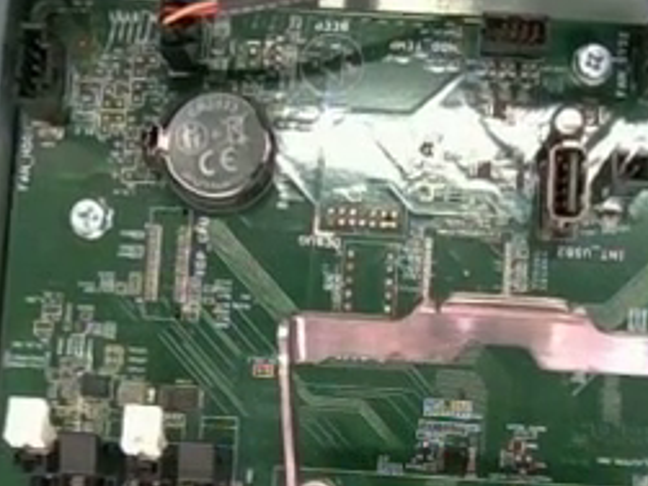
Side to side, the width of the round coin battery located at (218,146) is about 21 mm.
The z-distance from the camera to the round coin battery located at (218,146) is 191 mm.
